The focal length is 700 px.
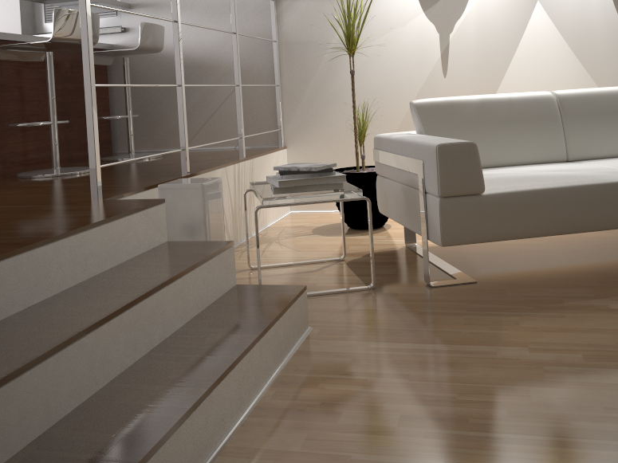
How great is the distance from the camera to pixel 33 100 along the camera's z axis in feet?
13.5

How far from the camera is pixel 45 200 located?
8.64ft

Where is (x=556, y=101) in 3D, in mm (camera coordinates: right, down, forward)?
(1220, -632, 3370)

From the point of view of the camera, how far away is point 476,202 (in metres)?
2.66

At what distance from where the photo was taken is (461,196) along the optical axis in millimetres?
2656

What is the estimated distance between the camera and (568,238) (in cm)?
353

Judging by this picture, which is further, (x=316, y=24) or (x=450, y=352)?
(x=316, y=24)

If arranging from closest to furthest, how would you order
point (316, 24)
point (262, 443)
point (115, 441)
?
point (115, 441)
point (262, 443)
point (316, 24)

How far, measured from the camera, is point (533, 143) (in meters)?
3.31

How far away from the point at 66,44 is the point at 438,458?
285 cm

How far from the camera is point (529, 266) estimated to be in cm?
306

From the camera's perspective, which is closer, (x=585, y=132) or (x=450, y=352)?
(x=450, y=352)

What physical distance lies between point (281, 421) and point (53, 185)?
184 cm

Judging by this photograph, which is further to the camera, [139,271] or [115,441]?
[139,271]

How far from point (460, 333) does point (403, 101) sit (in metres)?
2.44

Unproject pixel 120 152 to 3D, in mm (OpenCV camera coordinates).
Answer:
(-1370, -569, 5049)

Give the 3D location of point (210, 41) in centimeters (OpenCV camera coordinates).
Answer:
(-69, -131, 471)

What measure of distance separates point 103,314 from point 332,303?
117 cm

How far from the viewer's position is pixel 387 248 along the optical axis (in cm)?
357

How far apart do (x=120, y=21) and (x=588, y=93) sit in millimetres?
3340

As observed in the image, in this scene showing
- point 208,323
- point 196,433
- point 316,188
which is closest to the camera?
point 196,433

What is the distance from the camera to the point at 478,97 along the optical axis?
10.9ft

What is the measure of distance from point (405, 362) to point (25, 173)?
242 cm
